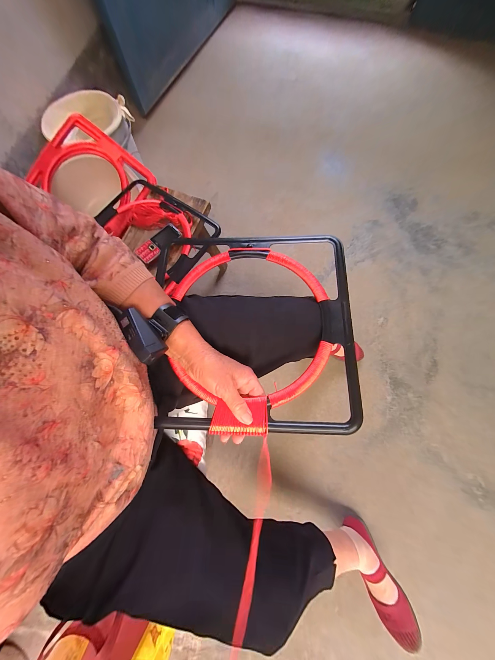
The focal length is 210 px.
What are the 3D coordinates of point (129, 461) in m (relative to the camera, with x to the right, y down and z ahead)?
(-0.137, 0.152, 0.246)

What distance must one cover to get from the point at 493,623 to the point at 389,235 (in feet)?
4.419

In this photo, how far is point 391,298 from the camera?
35.52 inches

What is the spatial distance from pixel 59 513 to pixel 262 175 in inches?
81.13

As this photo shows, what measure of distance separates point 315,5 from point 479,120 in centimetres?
153.0

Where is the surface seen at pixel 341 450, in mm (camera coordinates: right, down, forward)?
(339, 432, 761)

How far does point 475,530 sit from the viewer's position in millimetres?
686

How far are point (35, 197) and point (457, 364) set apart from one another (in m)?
1.231

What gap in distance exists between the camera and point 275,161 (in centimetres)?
156.1

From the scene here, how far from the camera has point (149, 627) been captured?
46.1cm

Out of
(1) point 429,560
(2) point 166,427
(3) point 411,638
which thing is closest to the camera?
(2) point 166,427

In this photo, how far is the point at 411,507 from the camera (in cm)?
69.8

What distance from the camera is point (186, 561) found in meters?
0.313

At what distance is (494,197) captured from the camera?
109.9 cm

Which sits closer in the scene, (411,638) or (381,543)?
(411,638)

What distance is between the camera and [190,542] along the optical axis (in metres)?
0.325

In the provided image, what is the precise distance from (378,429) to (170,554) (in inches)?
29.27

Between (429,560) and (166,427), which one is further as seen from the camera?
(429,560)

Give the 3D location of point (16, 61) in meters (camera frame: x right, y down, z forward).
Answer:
(-0.806, -0.934, 0.738)

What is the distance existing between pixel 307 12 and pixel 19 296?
291.1 cm

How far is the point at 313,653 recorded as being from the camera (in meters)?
0.619

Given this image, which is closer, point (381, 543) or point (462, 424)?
point (381, 543)

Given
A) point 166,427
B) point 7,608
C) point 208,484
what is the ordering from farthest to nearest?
point 208,484 → point 166,427 → point 7,608
